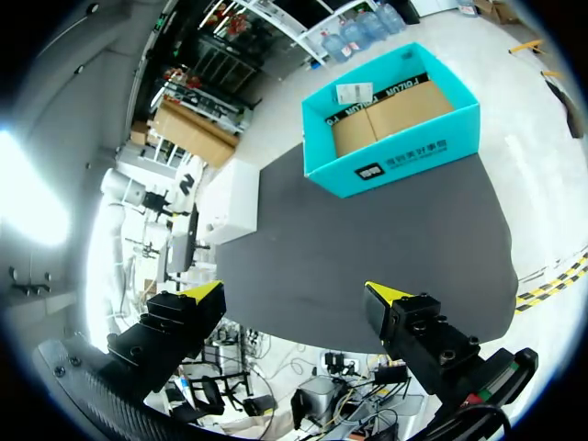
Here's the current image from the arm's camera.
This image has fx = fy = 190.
pixel column 240, row 343 z distance from camera: 177.0 cm
range to the white shoebox located at column 234, row 197: 75.0 cm
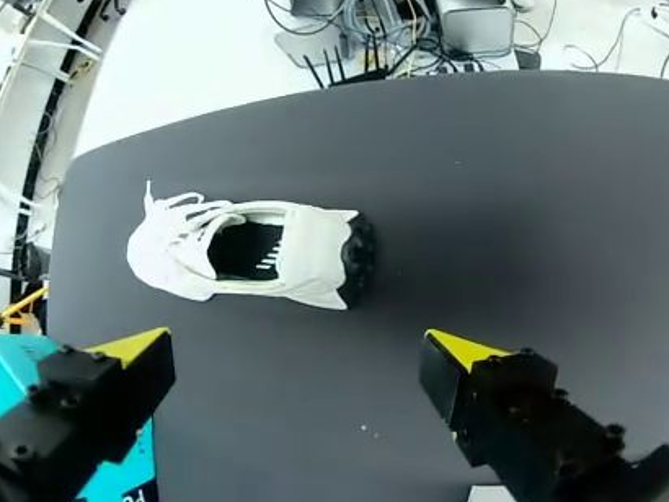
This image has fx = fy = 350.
pixel column 154, row 2 z distance from camera: 186.3 cm
range to pixel column 309, row 54: 97.9 cm
